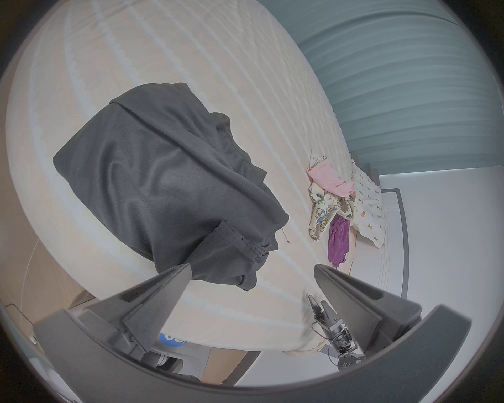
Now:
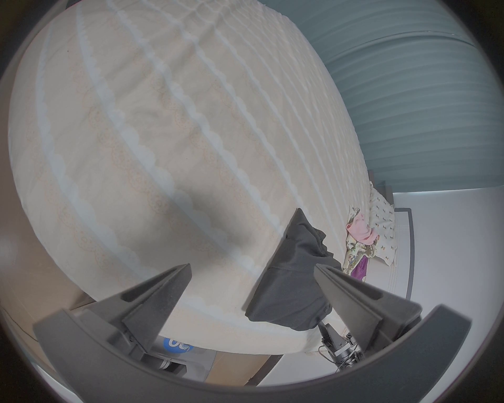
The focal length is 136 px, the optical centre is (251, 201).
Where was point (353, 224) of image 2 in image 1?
[316, 168]
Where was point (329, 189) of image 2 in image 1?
[261, 103]
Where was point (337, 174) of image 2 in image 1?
[283, 102]
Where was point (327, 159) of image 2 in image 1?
[261, 79]
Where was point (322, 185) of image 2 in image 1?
[246, 91]
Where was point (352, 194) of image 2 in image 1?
[318, 144]
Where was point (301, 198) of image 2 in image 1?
[195, 82]
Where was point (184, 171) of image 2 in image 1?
out of view
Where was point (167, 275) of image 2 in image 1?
on the gripper
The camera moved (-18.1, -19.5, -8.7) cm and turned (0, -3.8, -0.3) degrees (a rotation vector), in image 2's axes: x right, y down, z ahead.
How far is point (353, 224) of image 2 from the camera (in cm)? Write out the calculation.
In image 1: (316, 168)
Lens distortion: too large to triangulate
Depth by eye ≈ 46.7 cm
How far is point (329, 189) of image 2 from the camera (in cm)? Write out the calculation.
In image 1: (261, 103)
Lens distortion: too large to triangulate
Depth by eye ≈ 36.1 cm
